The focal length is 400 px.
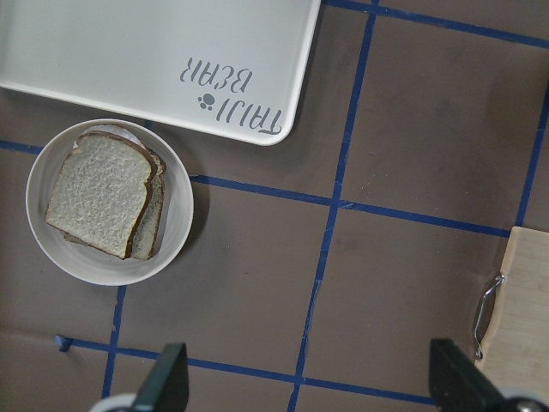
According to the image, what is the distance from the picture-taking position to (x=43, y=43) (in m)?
0.474

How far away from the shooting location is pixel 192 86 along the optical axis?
0.482 metres

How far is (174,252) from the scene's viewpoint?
475mm

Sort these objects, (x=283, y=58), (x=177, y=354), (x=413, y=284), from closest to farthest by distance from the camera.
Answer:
(x=177, y=354), (x=283, y=58), (x=413, y=284)

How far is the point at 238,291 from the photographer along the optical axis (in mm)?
509

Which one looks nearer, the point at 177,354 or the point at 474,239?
the point at 177,354

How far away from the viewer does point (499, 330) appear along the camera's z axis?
0.504 meters

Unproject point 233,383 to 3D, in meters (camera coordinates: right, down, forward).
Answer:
(-0.060, 0.236, 0.521)

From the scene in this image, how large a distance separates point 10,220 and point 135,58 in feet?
0.842

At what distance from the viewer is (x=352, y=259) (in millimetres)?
507

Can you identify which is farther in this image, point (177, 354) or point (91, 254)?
point (91, 254)

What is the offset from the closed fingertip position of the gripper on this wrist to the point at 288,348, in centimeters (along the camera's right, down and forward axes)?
(0.1, 12.9, 35.7)

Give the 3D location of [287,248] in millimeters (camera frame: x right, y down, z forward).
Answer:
(10, 57, 504)

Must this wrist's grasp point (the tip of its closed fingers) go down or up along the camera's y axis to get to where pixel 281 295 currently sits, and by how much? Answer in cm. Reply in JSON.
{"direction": "down", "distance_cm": 5.9}

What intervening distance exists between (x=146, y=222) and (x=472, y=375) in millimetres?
426

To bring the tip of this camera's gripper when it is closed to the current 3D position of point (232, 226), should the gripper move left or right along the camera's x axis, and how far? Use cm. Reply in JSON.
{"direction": "left", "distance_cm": 7.0}

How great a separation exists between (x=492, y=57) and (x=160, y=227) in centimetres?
45.9

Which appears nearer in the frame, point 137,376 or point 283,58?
point 283,58

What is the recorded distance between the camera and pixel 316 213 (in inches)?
19.68

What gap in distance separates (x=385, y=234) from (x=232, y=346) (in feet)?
0.801

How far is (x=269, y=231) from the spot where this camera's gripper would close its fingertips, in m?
0.344

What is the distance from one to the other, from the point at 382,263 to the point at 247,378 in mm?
232

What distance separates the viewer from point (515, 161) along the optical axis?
1.631 feet

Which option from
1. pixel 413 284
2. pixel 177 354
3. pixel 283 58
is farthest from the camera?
pixel 413 284

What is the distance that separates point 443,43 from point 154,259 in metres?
0.442

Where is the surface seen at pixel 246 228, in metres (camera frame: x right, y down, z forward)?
(-0.042, 0.032, 0.501)

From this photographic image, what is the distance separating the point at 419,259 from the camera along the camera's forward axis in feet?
1.667
